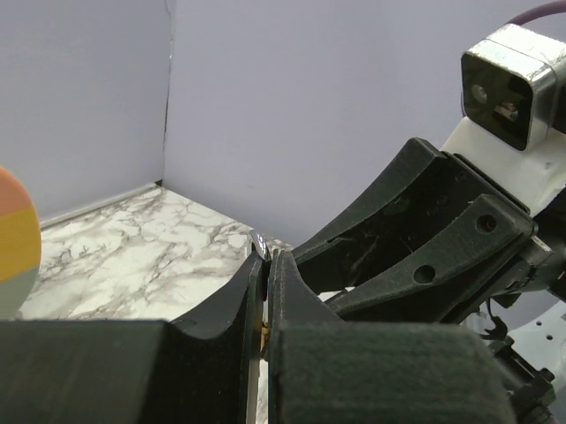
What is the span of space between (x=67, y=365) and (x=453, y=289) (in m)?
0.158

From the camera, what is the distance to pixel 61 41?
56.1 centimetres

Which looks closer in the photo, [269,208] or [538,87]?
[538,87]

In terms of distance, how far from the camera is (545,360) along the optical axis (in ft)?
1.213

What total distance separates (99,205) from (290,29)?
535 mm

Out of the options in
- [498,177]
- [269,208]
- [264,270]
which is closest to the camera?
[264,270]

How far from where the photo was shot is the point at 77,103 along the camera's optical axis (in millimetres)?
629

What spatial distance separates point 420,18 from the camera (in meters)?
0.571

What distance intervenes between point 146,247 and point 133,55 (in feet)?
1.287

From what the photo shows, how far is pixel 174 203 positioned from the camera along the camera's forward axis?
0.817 metres

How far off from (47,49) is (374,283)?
648mm

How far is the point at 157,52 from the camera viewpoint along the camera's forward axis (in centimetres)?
75.0

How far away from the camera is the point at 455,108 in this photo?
23.33 inches

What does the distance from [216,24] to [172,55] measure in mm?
136

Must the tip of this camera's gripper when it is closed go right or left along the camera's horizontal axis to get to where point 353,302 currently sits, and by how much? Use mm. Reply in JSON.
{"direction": "right", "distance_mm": 38}

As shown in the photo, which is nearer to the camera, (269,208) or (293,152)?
(293,152)

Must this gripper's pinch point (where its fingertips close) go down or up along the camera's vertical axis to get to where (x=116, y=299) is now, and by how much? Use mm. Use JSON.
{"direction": "down", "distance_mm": 107}

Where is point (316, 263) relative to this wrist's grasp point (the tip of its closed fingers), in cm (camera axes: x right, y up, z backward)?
(2.2, -0.5, -2.7)

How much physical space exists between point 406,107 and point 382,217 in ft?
1.696

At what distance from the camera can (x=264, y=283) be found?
114mm

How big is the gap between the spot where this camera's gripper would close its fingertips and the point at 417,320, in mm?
78

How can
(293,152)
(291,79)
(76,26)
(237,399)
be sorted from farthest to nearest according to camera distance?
1. (293,152)
2. (291,79)
3. (76,26)
4. (237,399)

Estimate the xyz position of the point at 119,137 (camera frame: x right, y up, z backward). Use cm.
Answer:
(-36.1, 17.2, -74.8)

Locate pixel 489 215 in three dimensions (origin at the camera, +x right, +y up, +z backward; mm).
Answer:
(85, 1, -144)

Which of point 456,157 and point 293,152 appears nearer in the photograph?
point 456,157

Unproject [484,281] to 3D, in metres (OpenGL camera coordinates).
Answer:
(0.088, -0.029, -0.153)

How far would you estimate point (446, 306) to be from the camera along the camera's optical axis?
0.520ft
